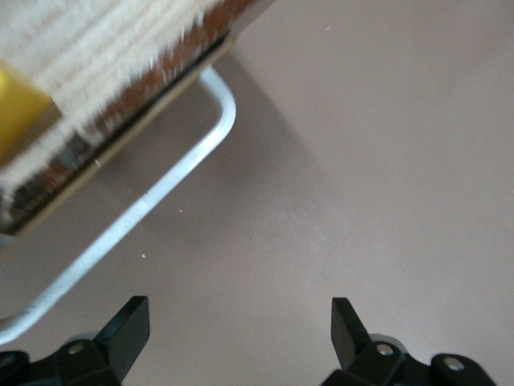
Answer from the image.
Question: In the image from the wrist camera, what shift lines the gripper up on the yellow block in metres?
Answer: left 0.096m; up 0.107m

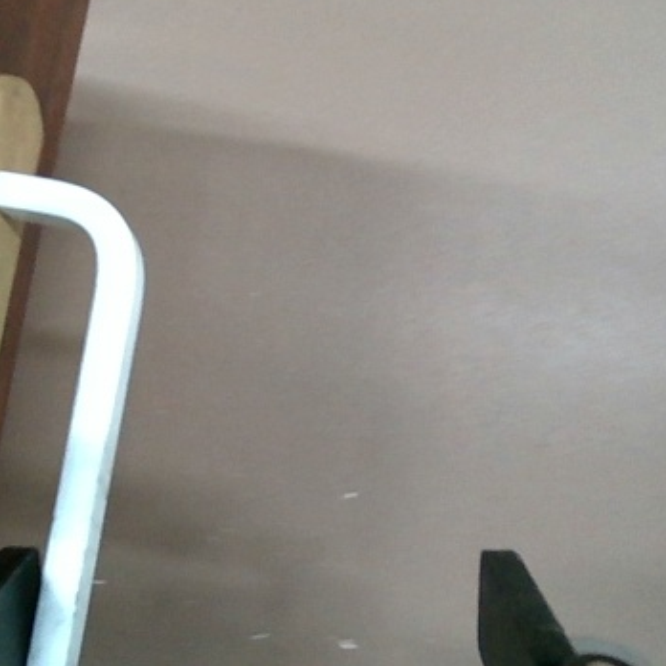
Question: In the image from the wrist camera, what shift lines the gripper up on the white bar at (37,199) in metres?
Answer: left 0.045m; up 0.085m

